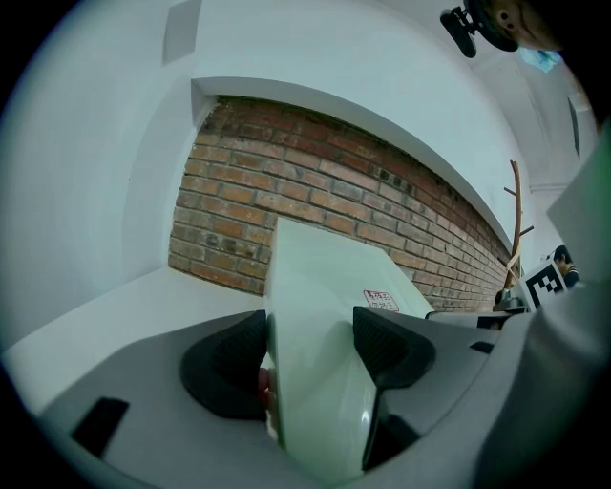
### How far back from the sheet at (320, 315) is the point at (203, 125) along the optical axis (inches)? No need to be exact.
11 inches

### How far back from the point at (363, 309) is the point at (335, 109) along the optical axis (inches)? No need to be exact.
10 inches

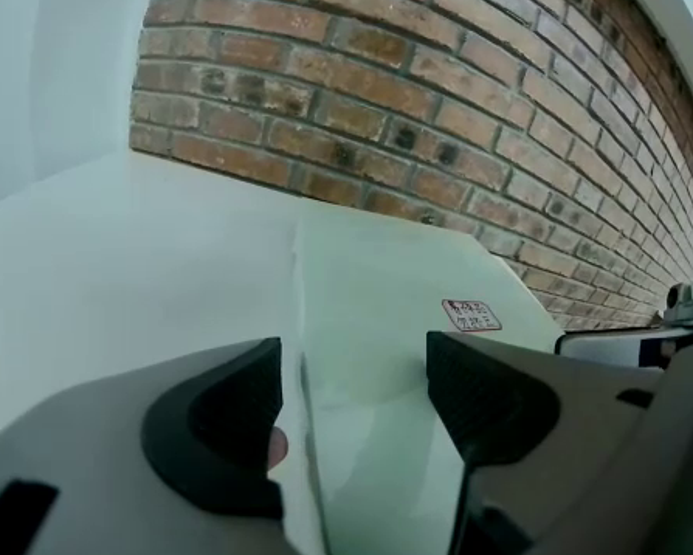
### How far back from the point at (396, 62) is the point at (258, 135) along the optical axis (inches)? No need to be exact.
3 inches

